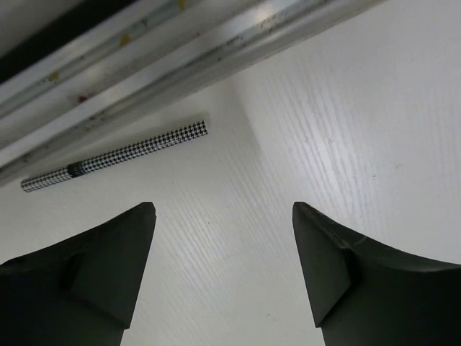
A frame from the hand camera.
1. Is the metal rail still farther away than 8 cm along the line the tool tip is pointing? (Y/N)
Y
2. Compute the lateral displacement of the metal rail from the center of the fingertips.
0.5 cm left or so.
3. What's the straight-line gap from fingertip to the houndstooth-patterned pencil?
Looks like 8.4 cm.
